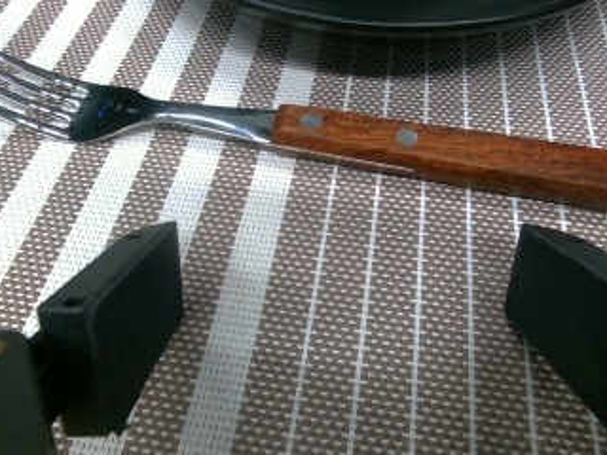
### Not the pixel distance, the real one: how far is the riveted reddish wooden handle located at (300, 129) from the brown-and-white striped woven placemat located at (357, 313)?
~52 mm

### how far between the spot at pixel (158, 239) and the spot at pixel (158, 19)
~113 mm

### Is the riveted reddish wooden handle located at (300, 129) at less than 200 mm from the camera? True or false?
true

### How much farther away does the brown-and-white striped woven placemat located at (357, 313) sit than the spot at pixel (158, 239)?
~21 mm

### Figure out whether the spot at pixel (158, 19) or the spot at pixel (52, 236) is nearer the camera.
the spot at pixel (52, 236)

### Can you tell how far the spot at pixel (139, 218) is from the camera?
~114 mm

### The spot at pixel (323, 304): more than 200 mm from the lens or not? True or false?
false

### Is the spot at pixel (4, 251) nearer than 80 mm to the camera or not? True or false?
false

